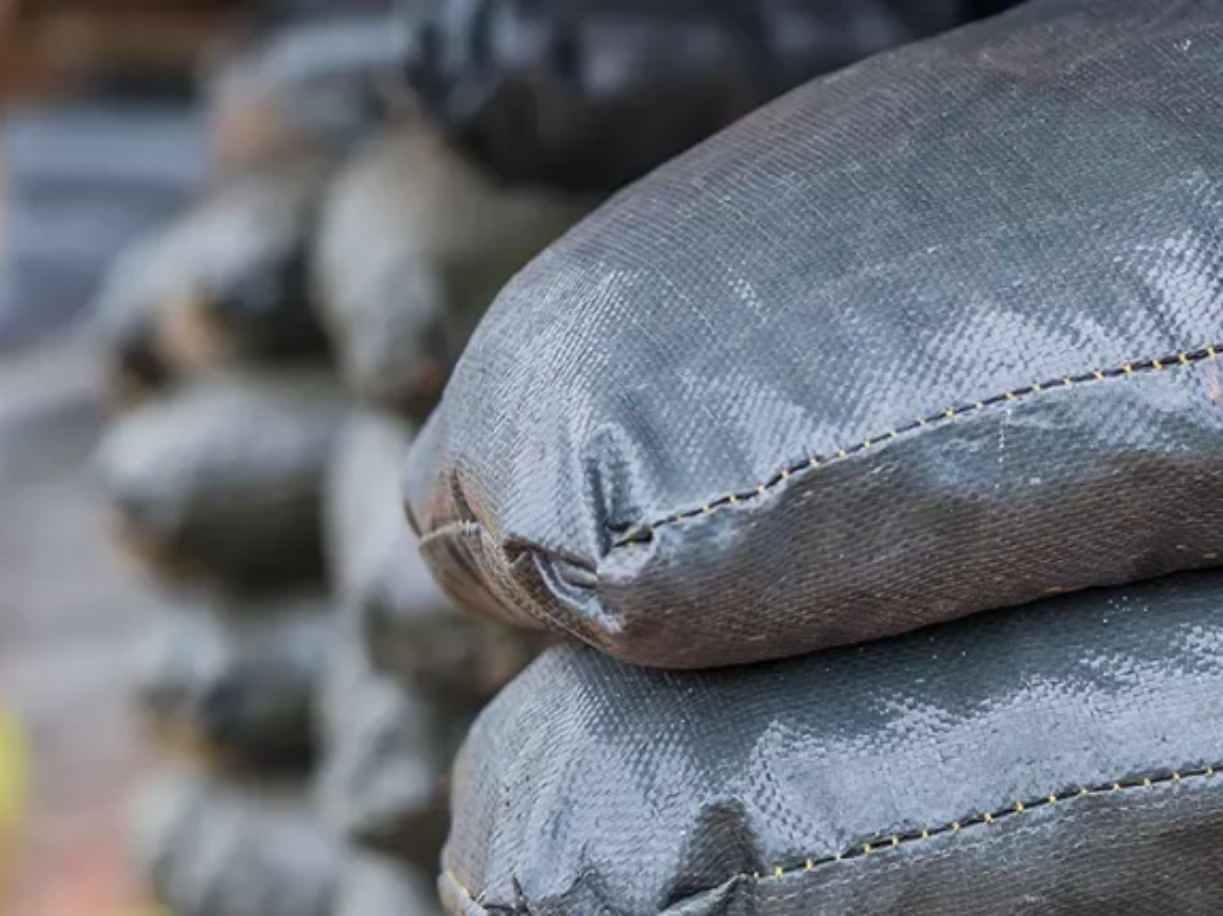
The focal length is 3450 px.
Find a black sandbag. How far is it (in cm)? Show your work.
Location: (418, 260)
Edge pixels: (352, 386), (469, 169)
Apparent size = sqrt((469 - 352)**2 + (386 - 169)**2) = 247 px
Real size ~ 15.6 cm
Depth = focal length * real size / apparent size = 3450 * 15.6 / 247 = 217.9 cm
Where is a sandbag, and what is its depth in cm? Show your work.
Location: (405, 580)
Edge pixels: (337, 444), (471, 699)
Apparent size = sqrt((471 - 337)**2 + (699 - 444)**2) = 288 px
Real size ~ 17.9 cm
Depth = focal length * real size / apparent size = 3450 * 17.9 / 288 = 214.4 cm
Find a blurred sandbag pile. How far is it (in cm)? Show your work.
Location: (54, 437)
Edge pixels: (33, 908), (86, 77)
Apparent size = sqrt((86 - 33)**2 + (908 - 77)**2) = 833 px
Real size ~ 110.2 cm
Depth = focal length * real size / apparent size = 3450 * 110.2 / 833 = 456.4 cm
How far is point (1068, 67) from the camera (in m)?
1.671
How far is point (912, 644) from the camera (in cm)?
163.4
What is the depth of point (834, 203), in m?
1.638
